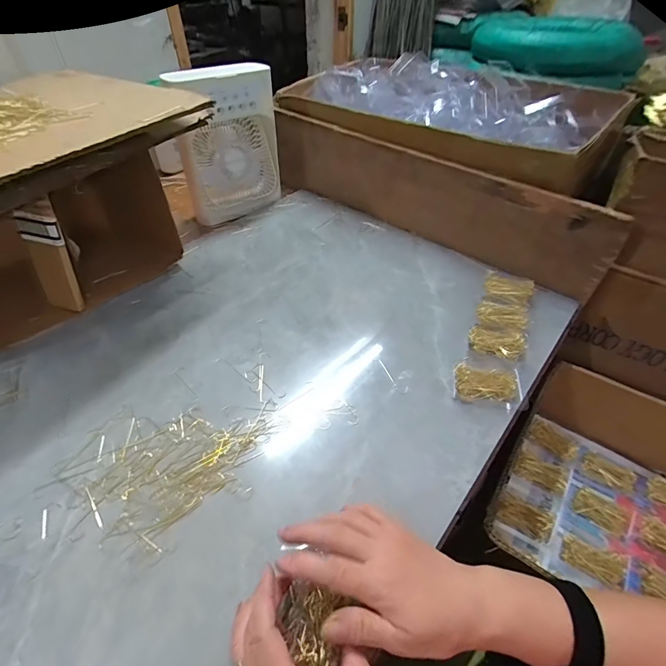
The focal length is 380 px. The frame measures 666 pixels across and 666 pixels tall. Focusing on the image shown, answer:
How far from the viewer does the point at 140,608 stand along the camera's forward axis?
12.40 inches

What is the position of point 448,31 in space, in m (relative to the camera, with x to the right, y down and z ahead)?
(0.411, -1.070, 1.357)

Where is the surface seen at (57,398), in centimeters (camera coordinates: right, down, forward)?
(-32.4, 7.7, 45.0)

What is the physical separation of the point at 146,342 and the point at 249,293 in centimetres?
16.5

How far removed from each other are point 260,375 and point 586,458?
544 millimetres

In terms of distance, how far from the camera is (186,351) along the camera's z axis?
1.673 ft

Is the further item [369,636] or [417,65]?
[417,65]

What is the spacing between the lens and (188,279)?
0.63m

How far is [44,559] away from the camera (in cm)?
33.8

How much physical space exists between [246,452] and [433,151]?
607mm

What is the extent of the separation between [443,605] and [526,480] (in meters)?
0.39

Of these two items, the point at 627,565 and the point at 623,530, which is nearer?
the point at 627,565

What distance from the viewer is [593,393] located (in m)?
0.61

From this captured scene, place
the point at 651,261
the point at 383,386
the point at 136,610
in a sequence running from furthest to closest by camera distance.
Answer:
the point at 651,261
the point at 383,386
the point at 136,610

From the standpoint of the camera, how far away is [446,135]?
660 mm

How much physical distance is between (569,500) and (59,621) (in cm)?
63.9

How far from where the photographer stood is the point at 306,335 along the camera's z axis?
0.55 metres

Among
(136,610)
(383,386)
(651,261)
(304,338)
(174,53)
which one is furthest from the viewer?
(174,53)

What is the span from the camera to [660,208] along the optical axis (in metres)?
0.56

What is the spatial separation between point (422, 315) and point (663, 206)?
0.38m

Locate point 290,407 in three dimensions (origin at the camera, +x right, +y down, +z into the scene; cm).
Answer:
(-5.0, 8.9, 45.7)

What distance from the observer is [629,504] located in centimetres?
58.2
